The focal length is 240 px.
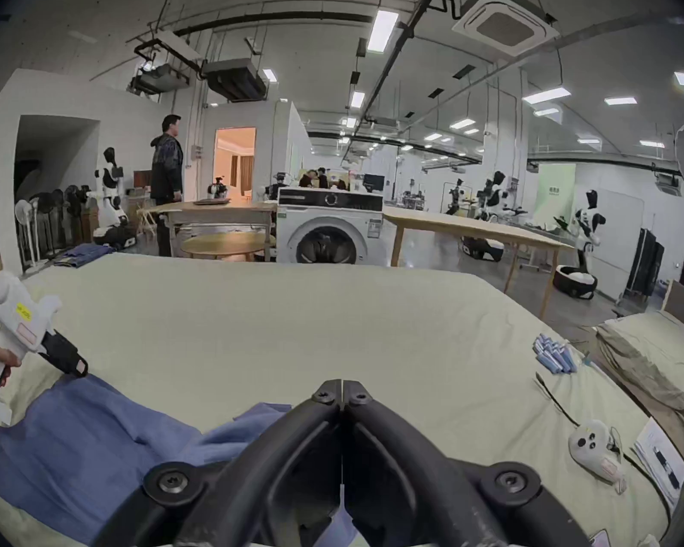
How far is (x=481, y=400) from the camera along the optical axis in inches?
12.80

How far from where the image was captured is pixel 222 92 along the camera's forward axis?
415.0 centimetres

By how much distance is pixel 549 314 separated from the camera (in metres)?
1.89

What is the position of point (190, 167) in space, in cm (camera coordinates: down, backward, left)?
(-264.6, -494.8, 374.8)

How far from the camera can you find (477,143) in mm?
6694

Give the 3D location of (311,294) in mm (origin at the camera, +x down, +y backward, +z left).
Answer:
(60, -680, 87)

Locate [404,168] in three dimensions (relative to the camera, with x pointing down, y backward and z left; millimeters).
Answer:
(-3410, -7341, -2044)

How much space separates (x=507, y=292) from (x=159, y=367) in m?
2.96

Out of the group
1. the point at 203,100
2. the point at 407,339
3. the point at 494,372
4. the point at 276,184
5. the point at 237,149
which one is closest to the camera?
the point at 494,372

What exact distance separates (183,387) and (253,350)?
0.15 metres

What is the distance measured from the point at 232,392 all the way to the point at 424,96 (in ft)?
32.66

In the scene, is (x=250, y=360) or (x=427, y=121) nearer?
(x=250, y=360)

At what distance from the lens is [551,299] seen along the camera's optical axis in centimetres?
227.3

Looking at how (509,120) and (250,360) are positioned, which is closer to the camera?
(250,360)

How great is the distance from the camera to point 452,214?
6080 mm

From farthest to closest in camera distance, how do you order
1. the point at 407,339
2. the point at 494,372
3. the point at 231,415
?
1. the point at 407,339
2. the point at 494,372
3. the point at 231,415

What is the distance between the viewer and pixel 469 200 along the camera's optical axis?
582.2cm

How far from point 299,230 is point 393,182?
7.05 m

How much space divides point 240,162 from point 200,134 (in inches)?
57.19

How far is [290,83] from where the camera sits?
6621 millimetres

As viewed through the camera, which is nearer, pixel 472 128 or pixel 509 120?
pixel 509 120

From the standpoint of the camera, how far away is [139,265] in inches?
29.71

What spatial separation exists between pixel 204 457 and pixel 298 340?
1.035ft
